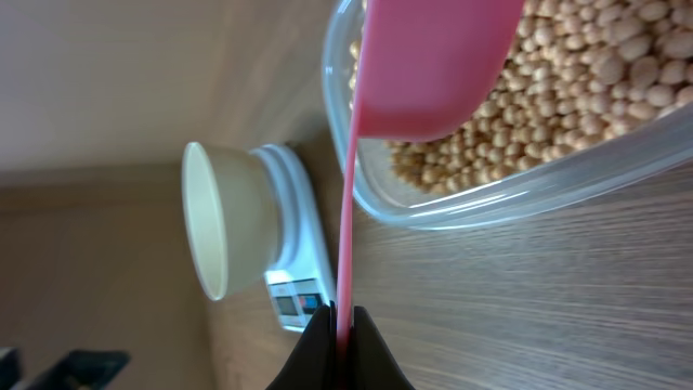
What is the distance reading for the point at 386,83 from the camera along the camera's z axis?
10.5 centimetres

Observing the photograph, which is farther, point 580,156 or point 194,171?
point 194,171

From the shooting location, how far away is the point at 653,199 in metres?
0.135

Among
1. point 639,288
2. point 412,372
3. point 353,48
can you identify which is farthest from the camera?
point 412,372

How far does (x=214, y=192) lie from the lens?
0.302 m

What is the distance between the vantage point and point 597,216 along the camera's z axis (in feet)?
0.498

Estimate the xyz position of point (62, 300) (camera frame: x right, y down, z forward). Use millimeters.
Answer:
(-730, 276, 904)

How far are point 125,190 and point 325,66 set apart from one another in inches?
42.02

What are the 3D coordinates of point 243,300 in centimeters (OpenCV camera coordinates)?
(-18.8, 20.0, 66.1)

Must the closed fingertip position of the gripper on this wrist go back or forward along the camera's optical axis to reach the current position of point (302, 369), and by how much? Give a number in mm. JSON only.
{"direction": "back", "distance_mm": 34}

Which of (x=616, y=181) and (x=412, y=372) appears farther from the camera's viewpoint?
(x=412, y=372)

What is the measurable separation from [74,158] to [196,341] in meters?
0.605

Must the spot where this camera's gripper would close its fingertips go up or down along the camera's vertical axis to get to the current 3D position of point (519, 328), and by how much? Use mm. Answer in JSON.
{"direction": "down", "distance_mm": 38}

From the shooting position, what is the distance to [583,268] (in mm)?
159

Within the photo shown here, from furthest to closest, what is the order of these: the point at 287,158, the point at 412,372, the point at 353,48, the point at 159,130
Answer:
the point at 159,130
the point at 287,158
the point at 412,372
the point at 353,48

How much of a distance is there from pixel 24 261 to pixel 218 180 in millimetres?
934

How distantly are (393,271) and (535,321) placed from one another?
4.39 inches

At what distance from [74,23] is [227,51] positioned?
0.214 metres

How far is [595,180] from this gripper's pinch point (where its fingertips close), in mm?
78

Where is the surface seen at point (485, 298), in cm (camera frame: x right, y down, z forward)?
(8.4, 6.1, 20.5)

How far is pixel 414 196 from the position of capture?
0.536 ft

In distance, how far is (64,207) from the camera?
0.961 meters

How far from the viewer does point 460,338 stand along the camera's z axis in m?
0.224

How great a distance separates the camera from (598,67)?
0.120m

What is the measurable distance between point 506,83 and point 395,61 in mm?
76

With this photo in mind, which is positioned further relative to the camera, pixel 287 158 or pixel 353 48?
pixel 287 158

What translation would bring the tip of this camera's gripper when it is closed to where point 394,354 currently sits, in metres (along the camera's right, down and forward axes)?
(0.042, 0.096, 0.190)
